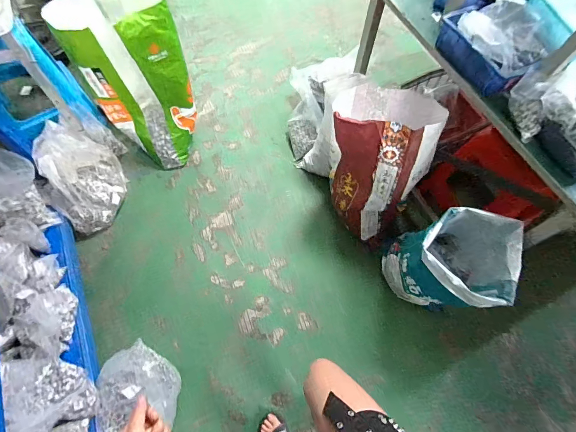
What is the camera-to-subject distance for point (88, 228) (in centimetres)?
125.5

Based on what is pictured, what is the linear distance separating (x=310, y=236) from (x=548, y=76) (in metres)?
0.89

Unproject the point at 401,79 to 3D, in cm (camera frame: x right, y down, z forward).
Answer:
(59.7, -71.1, 170.8)

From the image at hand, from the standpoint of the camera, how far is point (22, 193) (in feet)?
3.63

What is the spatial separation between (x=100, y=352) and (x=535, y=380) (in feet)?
5.10

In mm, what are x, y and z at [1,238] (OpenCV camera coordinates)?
(-892, 71, 1024)

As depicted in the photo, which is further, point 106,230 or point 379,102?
point 106,230

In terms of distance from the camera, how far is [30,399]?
2.853ft

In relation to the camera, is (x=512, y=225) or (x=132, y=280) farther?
(x=132, y=280)

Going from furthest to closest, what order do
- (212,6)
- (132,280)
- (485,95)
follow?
(212,6) > (132,280) > (485,95)

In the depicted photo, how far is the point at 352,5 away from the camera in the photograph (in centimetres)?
184.4

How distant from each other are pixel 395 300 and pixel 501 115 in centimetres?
78.0

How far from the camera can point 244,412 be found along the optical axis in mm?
1086

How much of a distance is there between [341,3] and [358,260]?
1521mm

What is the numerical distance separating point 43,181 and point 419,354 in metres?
1.56

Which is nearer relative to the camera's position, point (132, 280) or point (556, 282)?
point (132, 280)

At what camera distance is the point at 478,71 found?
80.7 cm

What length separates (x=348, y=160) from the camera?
3.646ft

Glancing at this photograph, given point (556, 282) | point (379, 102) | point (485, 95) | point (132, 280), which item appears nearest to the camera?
point (485, 95)

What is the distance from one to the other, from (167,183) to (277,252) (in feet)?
1.87

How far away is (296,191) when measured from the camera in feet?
4.68

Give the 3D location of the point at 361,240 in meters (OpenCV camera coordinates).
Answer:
(0.303, 0.101, 1.310)

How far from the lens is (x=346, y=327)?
1254 millimetres
